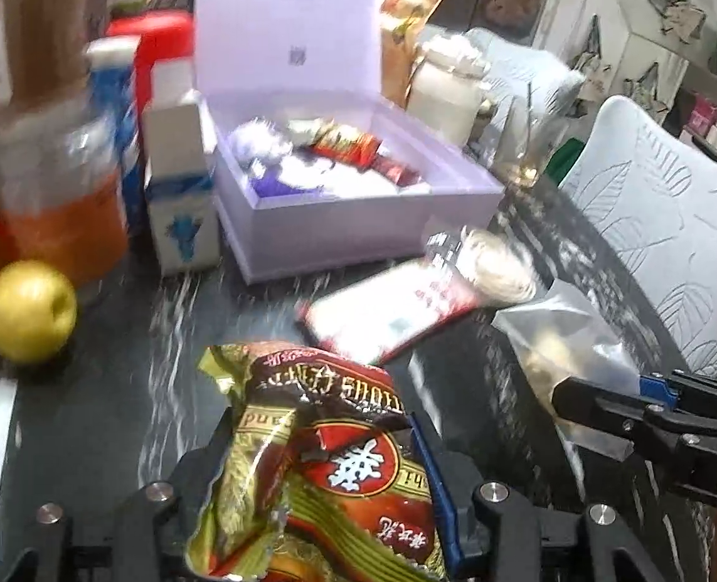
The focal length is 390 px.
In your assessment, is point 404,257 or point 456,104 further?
point 456,104

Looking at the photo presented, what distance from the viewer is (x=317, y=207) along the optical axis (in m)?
0.23

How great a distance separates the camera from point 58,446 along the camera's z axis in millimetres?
137

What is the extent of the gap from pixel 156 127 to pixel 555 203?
50.7 centimetres

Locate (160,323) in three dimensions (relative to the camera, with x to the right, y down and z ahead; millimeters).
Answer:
(-117, 18, 207)

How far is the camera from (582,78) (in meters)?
0.55

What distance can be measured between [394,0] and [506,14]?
2.03 meters

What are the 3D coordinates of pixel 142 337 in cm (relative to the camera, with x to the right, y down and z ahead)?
(-12.4, 2.5, 19.7)

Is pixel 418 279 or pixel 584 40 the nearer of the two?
pixel 418 279

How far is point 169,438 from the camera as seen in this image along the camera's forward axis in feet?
0.53

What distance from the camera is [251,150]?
0.33m

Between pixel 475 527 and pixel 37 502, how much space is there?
0.19 m

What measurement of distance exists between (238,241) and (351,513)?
8.62 inches

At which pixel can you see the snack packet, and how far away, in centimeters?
[325, 471], 7.8 centimeters

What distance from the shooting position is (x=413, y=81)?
443mm

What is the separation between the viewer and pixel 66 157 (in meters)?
0.15

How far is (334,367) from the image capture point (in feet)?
0.32

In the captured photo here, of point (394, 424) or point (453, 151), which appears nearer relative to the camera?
point (394, 424)
